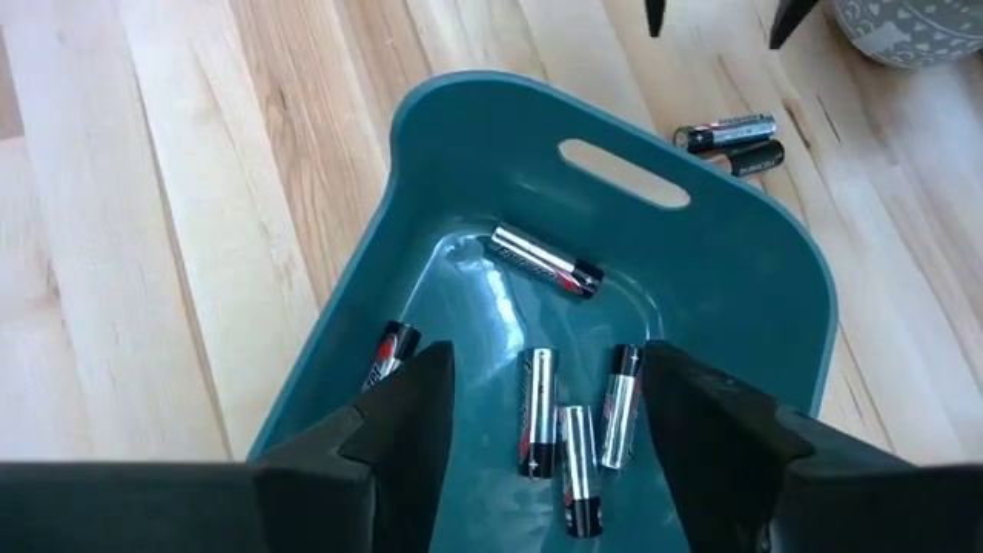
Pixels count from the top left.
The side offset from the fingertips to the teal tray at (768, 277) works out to 79 mm right.
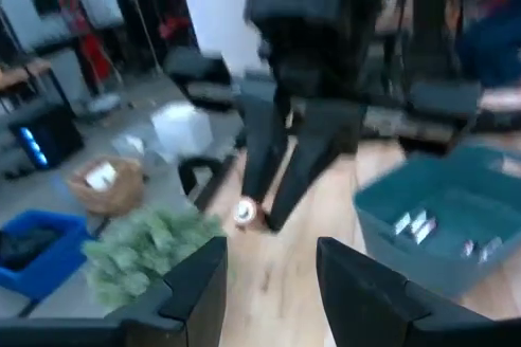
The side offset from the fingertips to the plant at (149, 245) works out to 100 mm left.
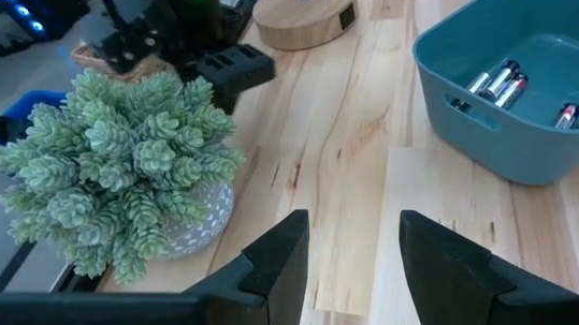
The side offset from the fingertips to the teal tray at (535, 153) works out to 125 mm right.
